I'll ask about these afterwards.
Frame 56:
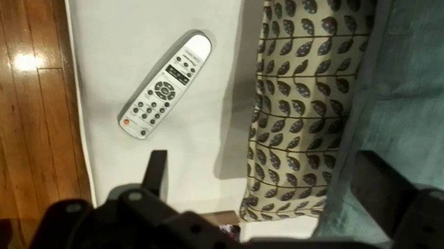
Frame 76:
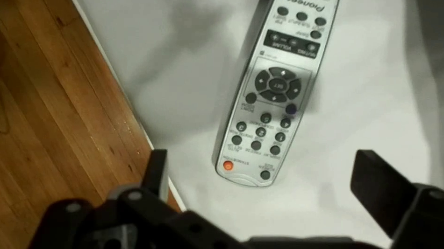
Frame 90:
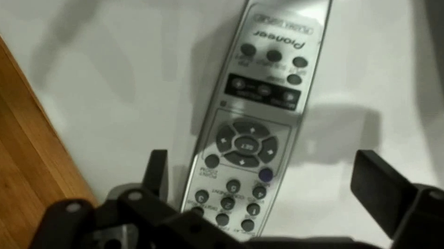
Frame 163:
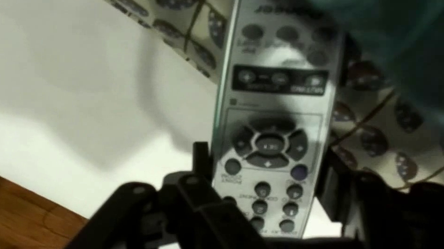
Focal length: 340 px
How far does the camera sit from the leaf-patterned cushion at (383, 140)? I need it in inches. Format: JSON {"estimate_in": 6.0}
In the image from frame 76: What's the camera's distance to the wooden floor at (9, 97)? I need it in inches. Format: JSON {"estimate_in": 31.4}
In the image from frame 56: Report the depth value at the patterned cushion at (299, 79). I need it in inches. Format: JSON {"estimate_in": 15.1}
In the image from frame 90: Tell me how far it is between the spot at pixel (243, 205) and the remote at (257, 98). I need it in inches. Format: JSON {"estimate_in": 2.4}
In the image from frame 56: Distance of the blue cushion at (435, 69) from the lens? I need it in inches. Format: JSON {"estimate_in": 10.6}
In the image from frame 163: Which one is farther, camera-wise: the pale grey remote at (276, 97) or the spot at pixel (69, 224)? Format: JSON {"estimate": "spot at pixel (69, 224)"}
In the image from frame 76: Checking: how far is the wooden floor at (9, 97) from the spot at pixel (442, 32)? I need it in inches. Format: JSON {"estimate_in": 34.0}
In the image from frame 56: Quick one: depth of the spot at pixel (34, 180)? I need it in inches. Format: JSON {"estimate_in": 39.5}
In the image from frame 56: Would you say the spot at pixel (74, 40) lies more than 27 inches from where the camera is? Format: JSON {"estimate": false}
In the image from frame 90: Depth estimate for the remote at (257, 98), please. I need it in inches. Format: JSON {"estimate_in": 7.2}
